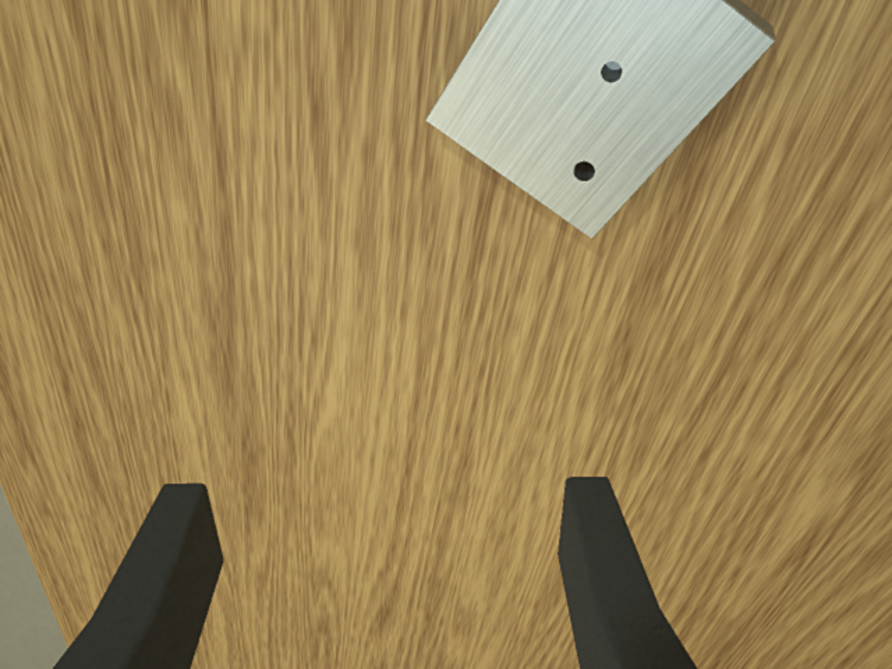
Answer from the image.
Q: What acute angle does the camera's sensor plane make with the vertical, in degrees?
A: 49 degrees
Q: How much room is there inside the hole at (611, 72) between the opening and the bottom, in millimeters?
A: 14 mm
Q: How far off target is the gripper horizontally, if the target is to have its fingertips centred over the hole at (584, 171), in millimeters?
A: 18 mm
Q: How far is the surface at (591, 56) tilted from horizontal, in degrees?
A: 0 degrees
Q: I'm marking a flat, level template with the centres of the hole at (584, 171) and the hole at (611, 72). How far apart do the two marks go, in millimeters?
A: 36 mm
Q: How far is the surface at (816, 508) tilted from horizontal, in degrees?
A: 0 degrees
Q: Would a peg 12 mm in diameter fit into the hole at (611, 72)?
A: no
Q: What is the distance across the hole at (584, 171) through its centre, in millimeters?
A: 8 mm
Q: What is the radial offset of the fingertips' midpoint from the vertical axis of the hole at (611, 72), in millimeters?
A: 45 mm
